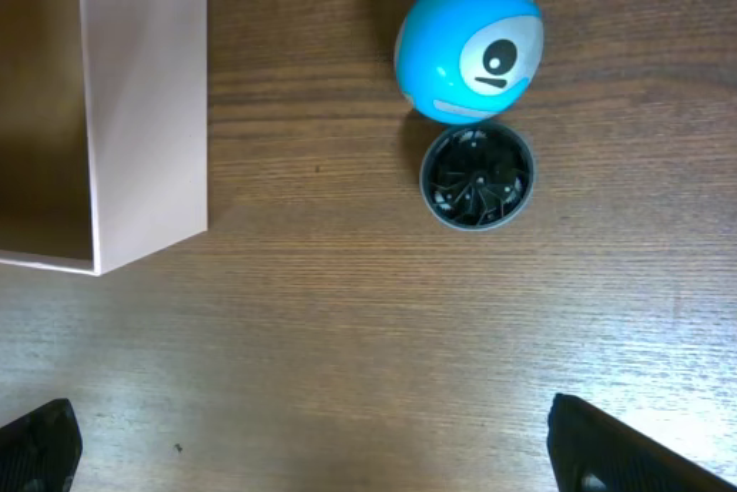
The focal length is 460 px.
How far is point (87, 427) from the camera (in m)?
0.351
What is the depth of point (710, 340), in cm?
23.4
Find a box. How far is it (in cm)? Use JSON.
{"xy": [27, 100], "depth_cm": 29.5}
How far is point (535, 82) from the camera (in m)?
0.225
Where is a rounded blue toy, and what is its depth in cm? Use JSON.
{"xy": [468, 54], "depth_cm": 17.6}
